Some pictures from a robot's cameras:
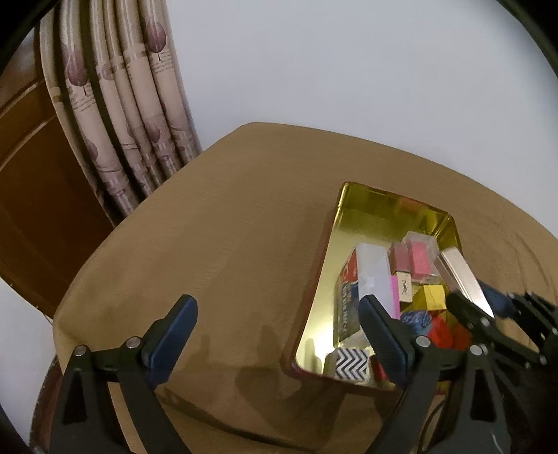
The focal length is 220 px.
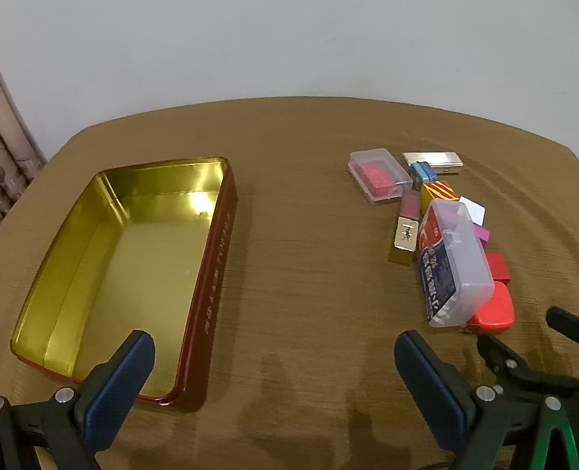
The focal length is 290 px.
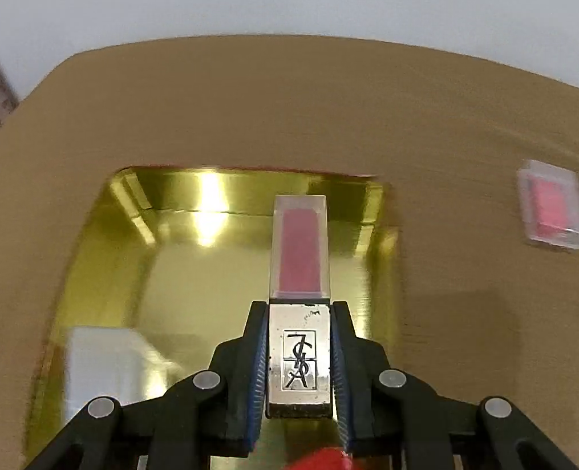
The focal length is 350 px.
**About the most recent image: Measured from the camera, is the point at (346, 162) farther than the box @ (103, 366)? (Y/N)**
Y

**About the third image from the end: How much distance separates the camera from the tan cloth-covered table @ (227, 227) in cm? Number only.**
29.8

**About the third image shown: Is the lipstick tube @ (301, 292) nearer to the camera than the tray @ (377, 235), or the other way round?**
lipstick tube

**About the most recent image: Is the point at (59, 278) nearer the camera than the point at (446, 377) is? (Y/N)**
N

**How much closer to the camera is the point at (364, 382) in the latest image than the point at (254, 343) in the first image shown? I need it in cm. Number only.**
11.4

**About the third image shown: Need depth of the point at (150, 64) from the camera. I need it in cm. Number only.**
36.9

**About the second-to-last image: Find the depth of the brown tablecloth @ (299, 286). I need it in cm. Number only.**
23.8

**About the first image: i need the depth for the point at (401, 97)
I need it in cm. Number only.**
34.3

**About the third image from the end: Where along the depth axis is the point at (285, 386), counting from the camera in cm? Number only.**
16.5

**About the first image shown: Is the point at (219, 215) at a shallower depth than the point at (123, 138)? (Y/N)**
Y

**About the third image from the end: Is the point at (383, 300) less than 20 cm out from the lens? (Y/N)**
Y

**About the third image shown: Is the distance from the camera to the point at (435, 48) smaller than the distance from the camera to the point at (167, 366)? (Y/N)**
N

